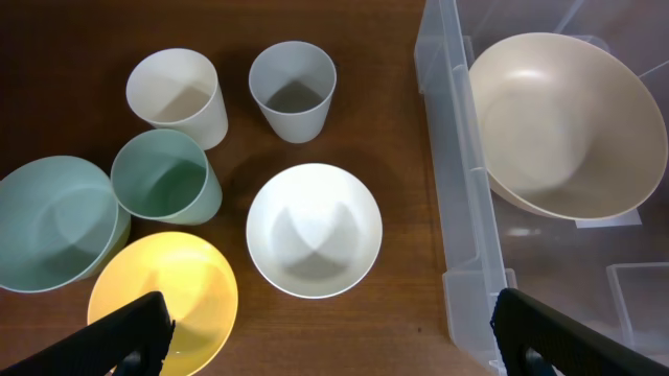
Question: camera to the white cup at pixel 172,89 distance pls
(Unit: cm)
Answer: Around 33.8 centimeters.

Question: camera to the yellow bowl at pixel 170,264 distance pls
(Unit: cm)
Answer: Around 32.5 centimeters.

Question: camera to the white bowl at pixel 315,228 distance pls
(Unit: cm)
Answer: Around 34.5 centimeters.

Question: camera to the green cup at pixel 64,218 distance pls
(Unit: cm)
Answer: Around 33.5 centimeters.

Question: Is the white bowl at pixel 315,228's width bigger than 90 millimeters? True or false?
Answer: true

